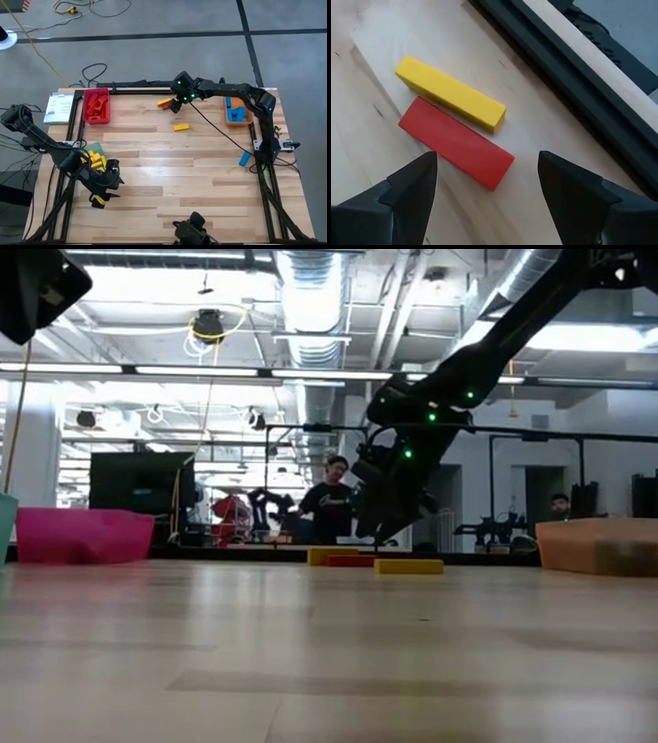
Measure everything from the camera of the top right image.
For a straight-on approach to the yellow block at pixel (451, 93), shift the end effector 1.9cm left and 2.6cm up.
In the wrist camera view, aligning the jaws with the black frame rail at pixel (565, 75) takes a move of 5.2cm right and 3.6cm up.
The axial distance from the jaws to the yellow block at pixel (451, 93) is 3.7cm.
Along where the gripper points, the separation between its tips and the black frame rail at pixel (565, 75) is 4.5cm.
The fingertips would draw level with the red block at pixel (456, 151) after a forward move of 2.7cm.
To line the gripper up with the red block at pixel (456, 151), it needs to move 1.6cm left.
